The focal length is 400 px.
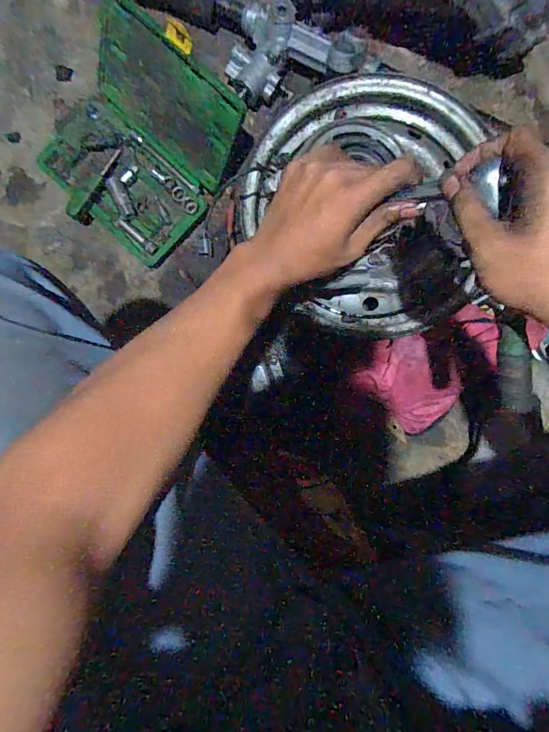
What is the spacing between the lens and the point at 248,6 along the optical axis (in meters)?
0.637

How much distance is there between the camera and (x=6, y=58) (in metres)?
0.737

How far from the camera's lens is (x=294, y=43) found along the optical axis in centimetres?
63.1

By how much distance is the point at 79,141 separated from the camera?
2.237 feet

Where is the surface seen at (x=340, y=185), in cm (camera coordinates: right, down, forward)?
(4.9, -13.3, 29.7)

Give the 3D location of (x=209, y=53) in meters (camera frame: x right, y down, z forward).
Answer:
(-0.102, -0.495, 0.646)

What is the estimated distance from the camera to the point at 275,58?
0.640m

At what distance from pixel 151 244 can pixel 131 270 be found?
0.057m

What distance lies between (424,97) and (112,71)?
48.8 cm

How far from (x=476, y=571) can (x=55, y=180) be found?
817mm

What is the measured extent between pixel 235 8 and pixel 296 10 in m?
0.100

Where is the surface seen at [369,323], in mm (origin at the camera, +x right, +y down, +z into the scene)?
(136, -62, 575)

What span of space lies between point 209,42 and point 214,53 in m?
0.018

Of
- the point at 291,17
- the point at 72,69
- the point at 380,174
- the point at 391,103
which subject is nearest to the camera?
the point at 380,174

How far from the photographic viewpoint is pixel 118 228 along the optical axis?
694mm

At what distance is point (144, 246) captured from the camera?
69.4 cm

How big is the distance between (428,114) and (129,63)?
472 millimetres

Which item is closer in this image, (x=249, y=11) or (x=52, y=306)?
(x=52, y=306)

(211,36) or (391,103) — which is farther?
(211,36)

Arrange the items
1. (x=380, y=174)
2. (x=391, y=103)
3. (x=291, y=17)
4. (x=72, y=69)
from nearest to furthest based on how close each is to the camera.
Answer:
(x=380, y=174)
(x=391, y=103)
(x=291, y=17)
(x=72, y=69)

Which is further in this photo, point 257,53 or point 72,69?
point 72,69

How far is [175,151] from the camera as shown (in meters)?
0.682

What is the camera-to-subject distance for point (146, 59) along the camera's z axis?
0.646 m
